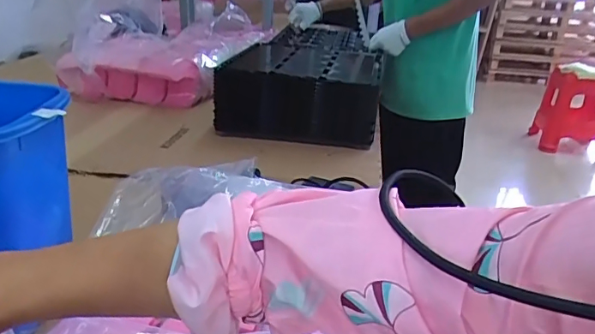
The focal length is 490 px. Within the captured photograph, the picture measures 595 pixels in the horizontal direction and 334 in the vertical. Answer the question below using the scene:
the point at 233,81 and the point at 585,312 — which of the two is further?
the point at 233,81

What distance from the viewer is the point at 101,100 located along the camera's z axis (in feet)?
4.092

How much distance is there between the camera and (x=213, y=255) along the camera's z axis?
27.5 cm

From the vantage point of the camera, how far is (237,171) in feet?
2.131

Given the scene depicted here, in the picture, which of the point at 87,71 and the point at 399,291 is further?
the point at 87,71

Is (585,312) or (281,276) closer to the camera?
(585,312)

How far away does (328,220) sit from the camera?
0.926 ft

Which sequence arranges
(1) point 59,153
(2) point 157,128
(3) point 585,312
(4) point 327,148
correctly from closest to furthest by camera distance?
(3) point 585,312
(1) point 59,153
(4) point 327,148
(2) point 157,128

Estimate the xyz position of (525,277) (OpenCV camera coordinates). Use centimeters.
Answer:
(9.9, 4.8, 21.3)

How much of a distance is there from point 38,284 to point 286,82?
0.793 metres

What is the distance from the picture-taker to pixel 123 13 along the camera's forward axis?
142.6cm

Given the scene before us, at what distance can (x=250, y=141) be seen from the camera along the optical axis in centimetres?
103.7

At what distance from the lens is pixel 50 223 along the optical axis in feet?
1.829

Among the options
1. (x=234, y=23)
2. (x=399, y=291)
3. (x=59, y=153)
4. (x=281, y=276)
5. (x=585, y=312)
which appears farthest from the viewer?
(x=234, y=23)

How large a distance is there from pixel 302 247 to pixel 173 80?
98.4 centimetres

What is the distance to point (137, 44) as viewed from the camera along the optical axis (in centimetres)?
137.2

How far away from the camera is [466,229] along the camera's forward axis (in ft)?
0.814

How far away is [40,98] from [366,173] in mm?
603

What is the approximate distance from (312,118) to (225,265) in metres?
0.885

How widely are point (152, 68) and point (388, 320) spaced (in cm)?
107.5

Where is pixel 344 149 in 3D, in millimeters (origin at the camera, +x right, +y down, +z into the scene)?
(92, -34, 960)

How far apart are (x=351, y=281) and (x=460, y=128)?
159.2cm

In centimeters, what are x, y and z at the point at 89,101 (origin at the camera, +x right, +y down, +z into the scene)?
(-52.0, -16.4, 122.4)
